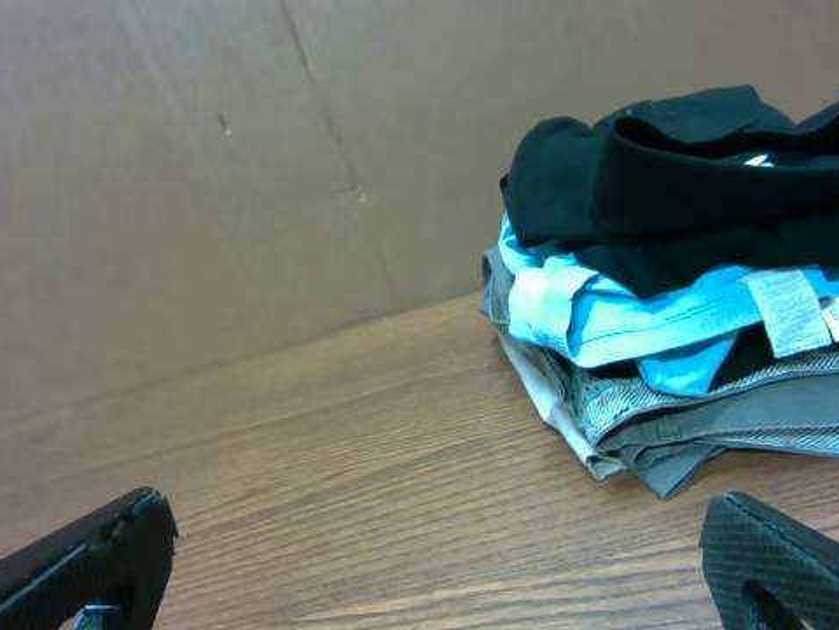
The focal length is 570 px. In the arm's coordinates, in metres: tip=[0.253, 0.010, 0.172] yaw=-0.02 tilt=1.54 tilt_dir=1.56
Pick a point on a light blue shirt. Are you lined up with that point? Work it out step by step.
Light blue shirt: at (651, 315)
Going straight down, the gripper lands: below the image
Error right in the image ≈ 0.088 m
Error up in the image ≈ 0.201 m
Image right, in the arm's axes = (cos(yaw), sin(yaw)) = (cos(-0.02), sin(-0.02)) = (1.000, -0.020)
Image up, in the arm's axes = (-sin(yaw), cos(yaw)) = (0.020, 1.000)
Move = error right × image right + error up × image up = 0.088 × (1.000, -0.020) + 0.201 × (0.020, 1.000) = (0.092, 0.199) m
Target = tip + move = (0.253, 0.010) + (0.092, 0.199) = (0.345, 0.209) m
Distance to move = √(0.092² + 0.199²) = 0.219 m
Lined up (within 0.02 m)? 0.219 ≥ 0.02, so no
